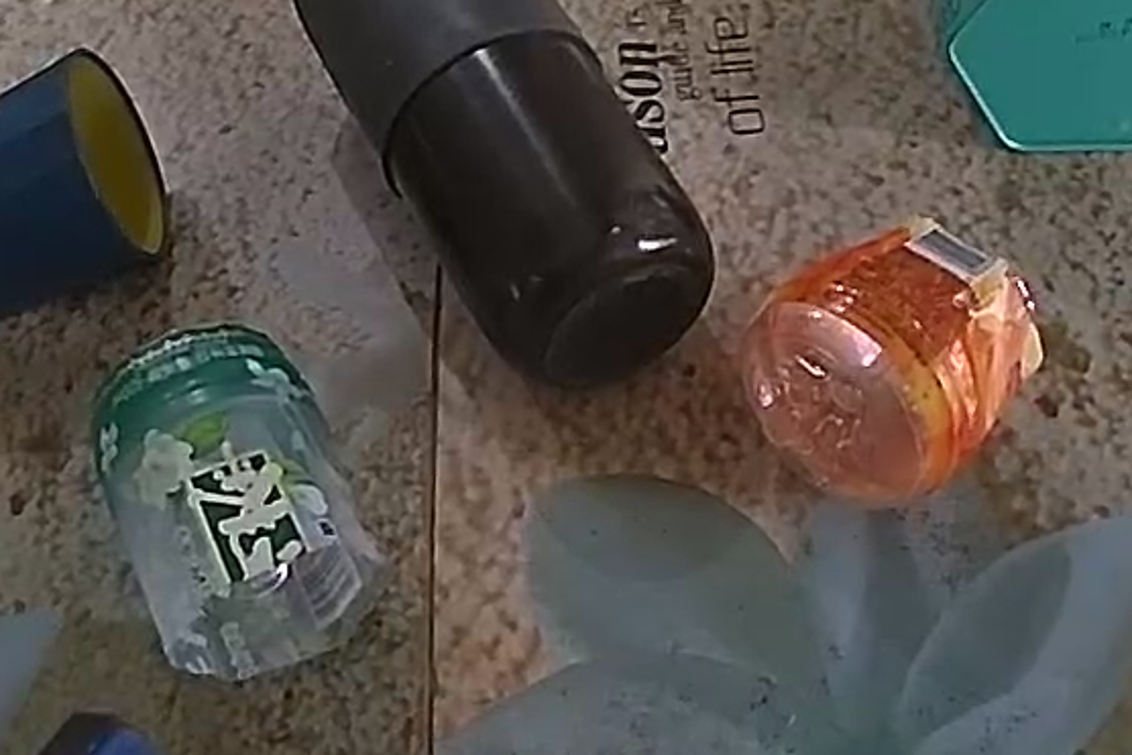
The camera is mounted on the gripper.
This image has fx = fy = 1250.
If this photo were printed on thin paper and viewed through the back against a light, would the black flask near [507, 141] appear to the left or right of the orange jar near [888, 363]?
right

After turning the printed photo 180 degrees, which side of the orange jar near [888, 363] is the black flask near [507, 141] on, left or right?
right

